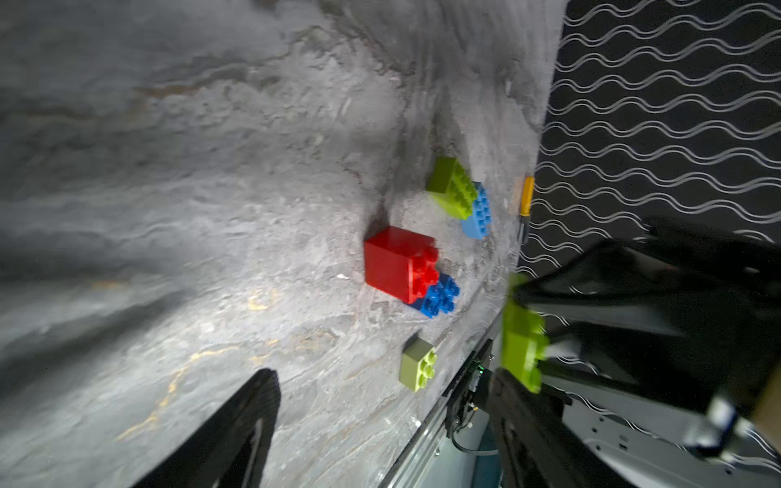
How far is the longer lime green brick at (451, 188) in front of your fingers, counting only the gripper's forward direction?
6.3 in
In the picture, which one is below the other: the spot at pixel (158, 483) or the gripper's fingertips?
the spot at pixel (158, 483)
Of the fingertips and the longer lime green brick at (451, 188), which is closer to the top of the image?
the longer lime green brick at (451, 188)
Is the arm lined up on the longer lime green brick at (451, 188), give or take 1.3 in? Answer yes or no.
no
